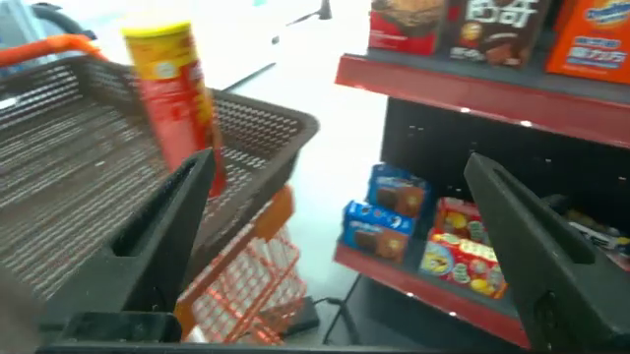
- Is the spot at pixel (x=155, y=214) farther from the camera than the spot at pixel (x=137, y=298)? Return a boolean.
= true
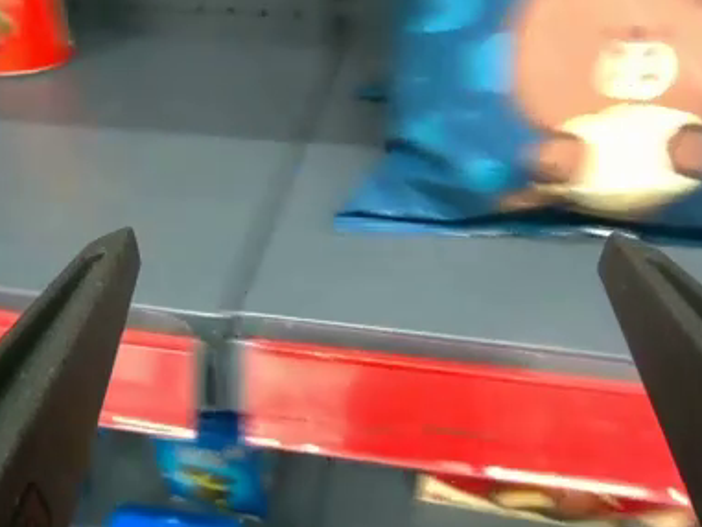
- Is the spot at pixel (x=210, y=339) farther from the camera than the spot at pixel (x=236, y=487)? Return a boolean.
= false
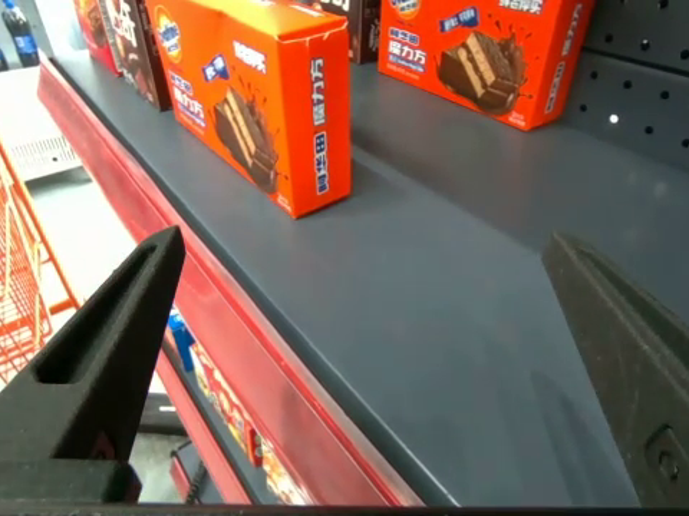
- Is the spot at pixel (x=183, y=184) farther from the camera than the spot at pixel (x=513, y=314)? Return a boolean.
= true
